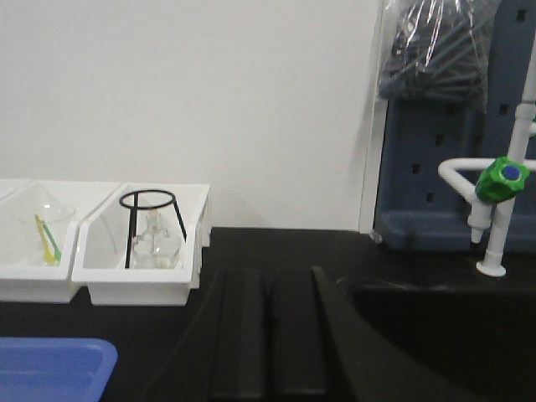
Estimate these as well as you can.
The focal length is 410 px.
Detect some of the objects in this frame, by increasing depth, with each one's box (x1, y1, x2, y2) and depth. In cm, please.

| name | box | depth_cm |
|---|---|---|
| blue plastic tray | [0, 338, 117, 402] | 45.6 |
| white lab faucet | [438, 40, 536, 277] | 49.6 |
| white plastic bin | [0, 181, 120, 303] | 54.5 |
| black ring stand | [119, 189, 187, 269] | 58.7 |
| white plastic bin | [72, 183, 211, 306] | 60.2 |
| clear plastic bag | [379, 0, 501, 110] | 64.8 |
| blue pegboard drying rack | [374, 0, 536, 252] | 79.4 |

